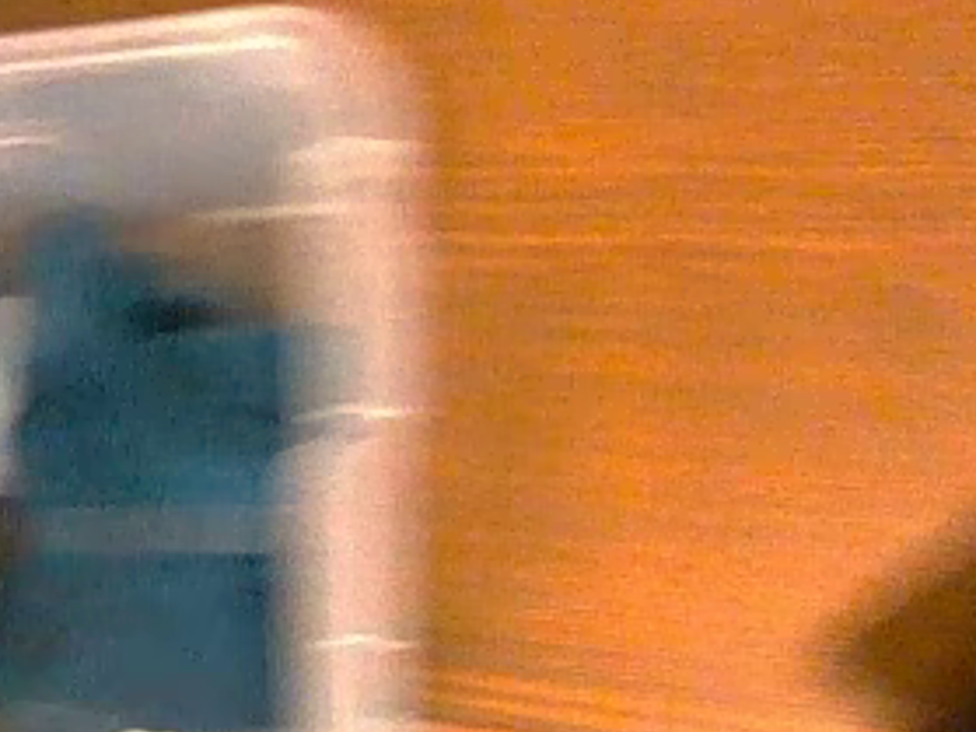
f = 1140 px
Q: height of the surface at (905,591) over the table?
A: It's 0.000 m up.
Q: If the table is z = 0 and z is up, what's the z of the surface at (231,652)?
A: It's 0.049 m up.
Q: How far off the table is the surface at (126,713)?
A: It's 0.051 m up.
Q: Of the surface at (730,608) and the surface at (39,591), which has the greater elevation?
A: It's the surface at (39,591).
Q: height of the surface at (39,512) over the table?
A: Its height is 0.045 m.
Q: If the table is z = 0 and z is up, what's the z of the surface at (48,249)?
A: It's 0.034 m up.
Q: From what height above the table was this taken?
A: It's 0.375 m up.
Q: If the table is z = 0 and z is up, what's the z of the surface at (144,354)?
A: It's 0.041 m up.
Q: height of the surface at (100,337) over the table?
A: Its height is 0.041 m.
